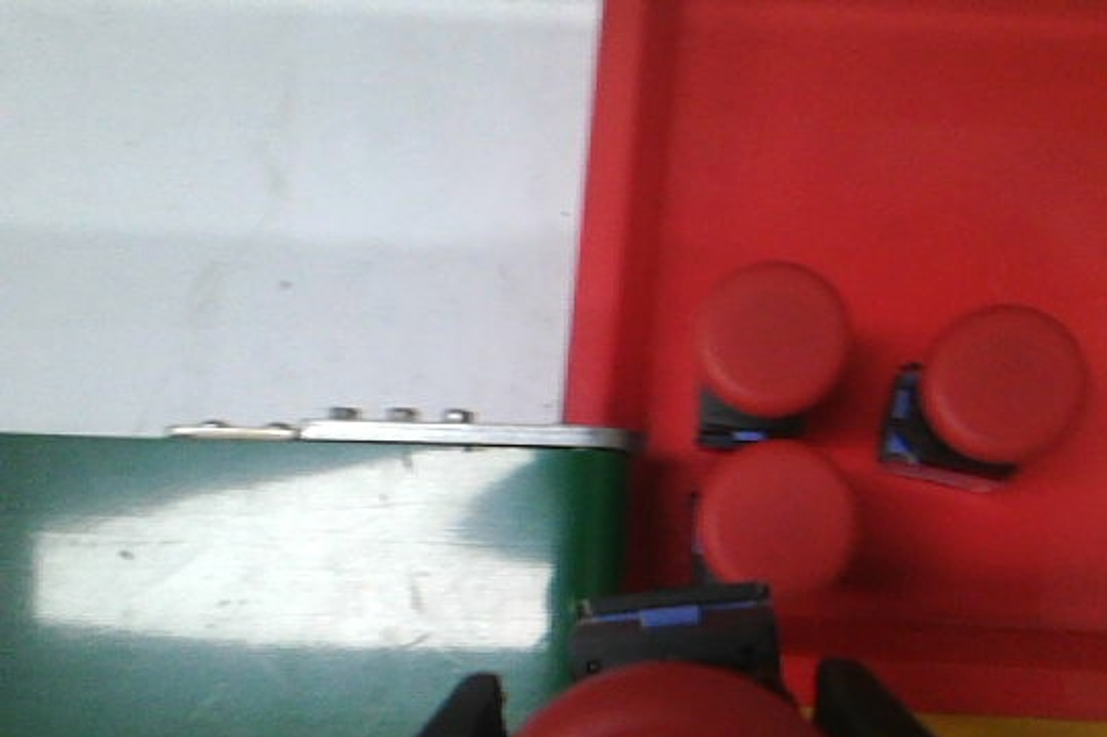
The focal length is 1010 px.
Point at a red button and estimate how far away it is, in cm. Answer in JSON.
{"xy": [770, 328], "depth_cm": 23.7}
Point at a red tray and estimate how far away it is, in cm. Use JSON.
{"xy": [1099, 165], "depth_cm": 32.1}
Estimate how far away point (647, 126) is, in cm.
29.9
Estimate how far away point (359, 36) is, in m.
0.332
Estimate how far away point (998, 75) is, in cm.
32.6
